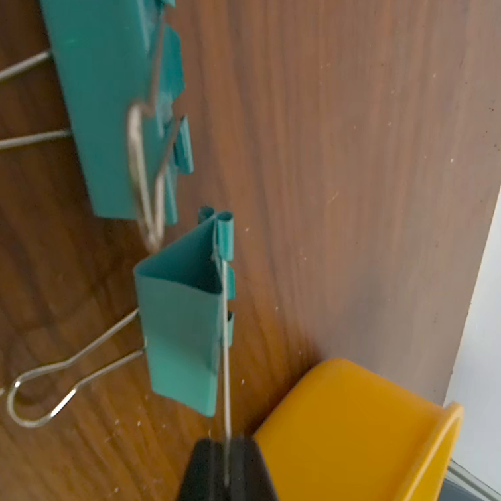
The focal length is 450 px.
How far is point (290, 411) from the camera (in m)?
0.205
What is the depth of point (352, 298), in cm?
25.4
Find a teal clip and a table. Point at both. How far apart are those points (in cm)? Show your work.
Teal clip: pixel (181, 328), depth ≈ 10.8 cm
Table: pixel (375, 36), depth ≈ 18.3 cm
Gap across the image ≈ 11.6 cm
Depth gap = 18.3 − 10.8 = 7.5 cm
Straight-line distance = √(gap across the image² + depth gap²) = √(11.6² + 7.5²) = 13.8 cm
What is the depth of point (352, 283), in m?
0.249
